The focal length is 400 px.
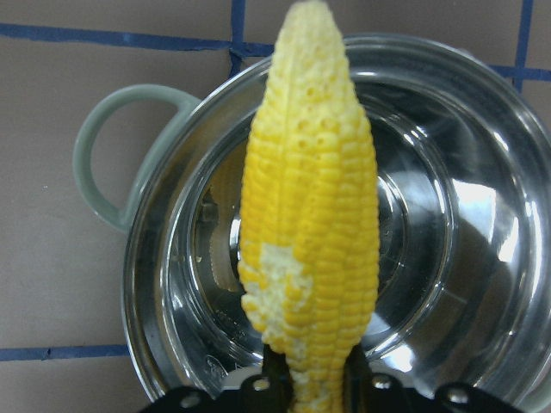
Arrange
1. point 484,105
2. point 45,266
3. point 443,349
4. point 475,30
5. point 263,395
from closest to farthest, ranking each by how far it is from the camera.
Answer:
point 263,395 < point 484,105 < point 443,349 < point 45,266 < point 475,30

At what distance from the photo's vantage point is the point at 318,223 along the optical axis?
0.12 m

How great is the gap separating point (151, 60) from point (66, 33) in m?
0.06

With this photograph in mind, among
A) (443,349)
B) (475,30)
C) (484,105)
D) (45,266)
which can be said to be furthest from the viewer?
(475,30)

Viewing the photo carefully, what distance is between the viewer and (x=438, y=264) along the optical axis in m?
0.30

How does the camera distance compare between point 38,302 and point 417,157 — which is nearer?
point 417,157

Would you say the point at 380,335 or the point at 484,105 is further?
the point at 380,335

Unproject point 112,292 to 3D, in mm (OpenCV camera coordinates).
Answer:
(-130, 66, 314)

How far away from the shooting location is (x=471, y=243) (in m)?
0.28

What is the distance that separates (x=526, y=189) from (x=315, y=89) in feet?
0.56

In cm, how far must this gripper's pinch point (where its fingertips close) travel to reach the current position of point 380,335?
17.0

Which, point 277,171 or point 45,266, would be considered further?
point 45,266

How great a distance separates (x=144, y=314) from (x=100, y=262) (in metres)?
0.14

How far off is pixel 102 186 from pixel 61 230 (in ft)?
0.15

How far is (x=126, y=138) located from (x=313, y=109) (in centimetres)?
22.5

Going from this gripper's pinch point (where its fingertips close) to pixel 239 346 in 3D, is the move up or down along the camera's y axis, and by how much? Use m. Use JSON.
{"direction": "down", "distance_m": 0.044}

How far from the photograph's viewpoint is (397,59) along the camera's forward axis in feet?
0.64

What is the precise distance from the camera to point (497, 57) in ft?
1.10

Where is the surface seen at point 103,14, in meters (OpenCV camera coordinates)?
(-0.123, -0.138, 0.282)

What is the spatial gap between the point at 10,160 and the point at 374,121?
0.26m

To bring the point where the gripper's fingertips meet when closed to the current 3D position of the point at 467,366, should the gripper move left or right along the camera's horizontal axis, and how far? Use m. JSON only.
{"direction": "right", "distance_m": 0.108}

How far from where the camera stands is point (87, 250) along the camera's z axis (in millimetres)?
306

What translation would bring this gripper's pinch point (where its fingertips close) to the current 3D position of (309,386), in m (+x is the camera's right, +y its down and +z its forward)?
(-0.002, 0.001, -0.029)

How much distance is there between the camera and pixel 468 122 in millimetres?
224

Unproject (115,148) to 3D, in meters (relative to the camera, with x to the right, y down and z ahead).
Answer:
(-0.121, -0.045, 0.298)

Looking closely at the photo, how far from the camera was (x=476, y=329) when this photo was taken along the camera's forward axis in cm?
26.0

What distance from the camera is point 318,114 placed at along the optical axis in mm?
111
